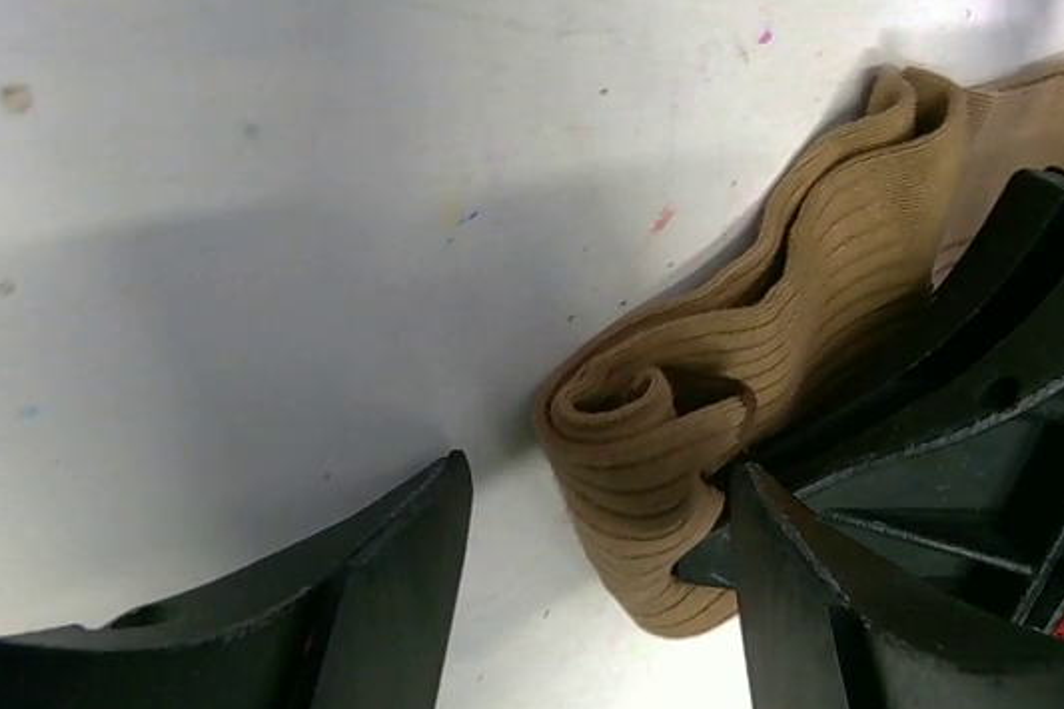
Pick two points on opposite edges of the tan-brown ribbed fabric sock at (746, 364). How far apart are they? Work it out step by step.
Real size ≈ 13.6 cm
Endpoints: (591, 558), (966, 91)
Apparent size = √((966 − 591)² + (558 − 91)²) = 599 px
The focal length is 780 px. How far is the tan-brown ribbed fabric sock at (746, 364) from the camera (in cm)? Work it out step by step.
Distance = focal length × real size / apparent size = 780 × 13.6 / 599 = 17.7 cm
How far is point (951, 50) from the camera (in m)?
0.20
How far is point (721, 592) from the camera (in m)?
0.19
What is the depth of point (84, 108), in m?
0.09
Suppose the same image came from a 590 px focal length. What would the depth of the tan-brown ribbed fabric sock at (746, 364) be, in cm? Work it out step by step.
Distance = focal length × real size / apparent size = 590 × 13.6 / 599 = 13.4 cm
